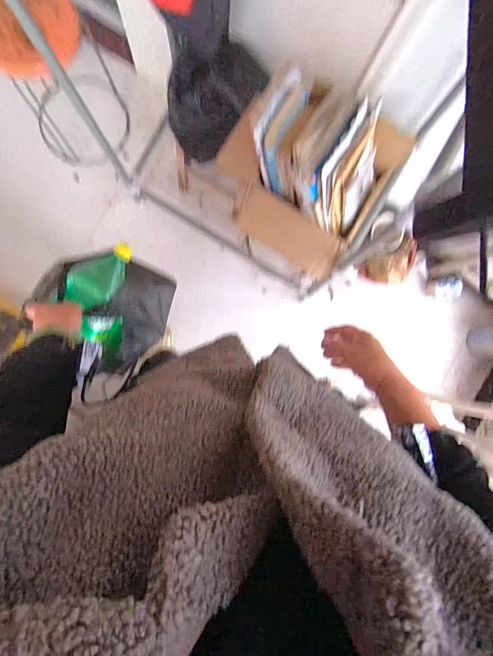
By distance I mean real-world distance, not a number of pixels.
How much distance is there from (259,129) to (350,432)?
0.68m

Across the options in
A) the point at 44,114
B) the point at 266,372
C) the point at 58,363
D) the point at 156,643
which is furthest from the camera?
the point at 44,114

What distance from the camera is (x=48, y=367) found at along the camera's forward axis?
0.46m

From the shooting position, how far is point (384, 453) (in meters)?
0.24

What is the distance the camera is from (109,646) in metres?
0.11

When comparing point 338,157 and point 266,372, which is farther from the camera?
point 338,157

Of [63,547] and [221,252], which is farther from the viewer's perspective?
[221,252]

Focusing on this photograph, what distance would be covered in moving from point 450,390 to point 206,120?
1357 millimetres

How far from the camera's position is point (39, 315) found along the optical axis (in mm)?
563

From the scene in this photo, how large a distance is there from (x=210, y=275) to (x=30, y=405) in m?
1.03

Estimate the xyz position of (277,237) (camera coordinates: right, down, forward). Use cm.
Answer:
(8.5, -25.1, 93.5)

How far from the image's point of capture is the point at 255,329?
1.42m

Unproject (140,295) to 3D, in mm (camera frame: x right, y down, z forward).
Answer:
(-225, -68, 716)

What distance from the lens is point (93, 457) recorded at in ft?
0.63

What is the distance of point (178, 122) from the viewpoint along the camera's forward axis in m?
0.98

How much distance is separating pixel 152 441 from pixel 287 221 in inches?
31.46

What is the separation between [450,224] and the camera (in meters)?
1.21

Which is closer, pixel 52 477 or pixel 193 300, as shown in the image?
pixel 52 477

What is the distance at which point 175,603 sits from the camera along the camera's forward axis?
0.13 meters

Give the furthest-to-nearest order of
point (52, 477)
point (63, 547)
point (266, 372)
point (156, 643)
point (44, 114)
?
point (44, 114)
point (266, 372)
point (52, 477)
point (63, 547)
point (156, 643)

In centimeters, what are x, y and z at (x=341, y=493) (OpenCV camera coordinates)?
(5.9, 10.3, 21.0)

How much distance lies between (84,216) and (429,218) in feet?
4.37

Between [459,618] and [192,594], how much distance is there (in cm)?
13.8
